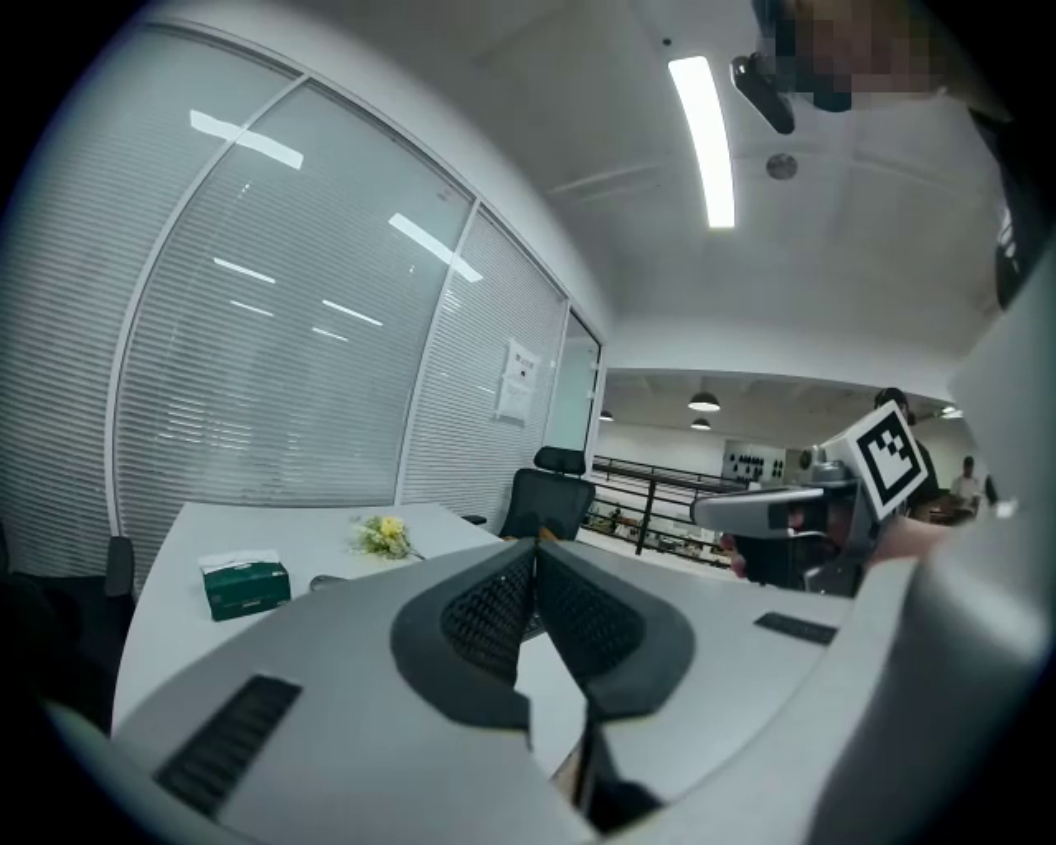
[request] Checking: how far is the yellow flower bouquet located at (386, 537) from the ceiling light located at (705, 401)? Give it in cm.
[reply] 418.5 cm
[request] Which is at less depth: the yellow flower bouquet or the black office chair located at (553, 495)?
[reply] the yellow flower bouquet
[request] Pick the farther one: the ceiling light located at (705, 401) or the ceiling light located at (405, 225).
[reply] the ceiling light located at (705, 401)
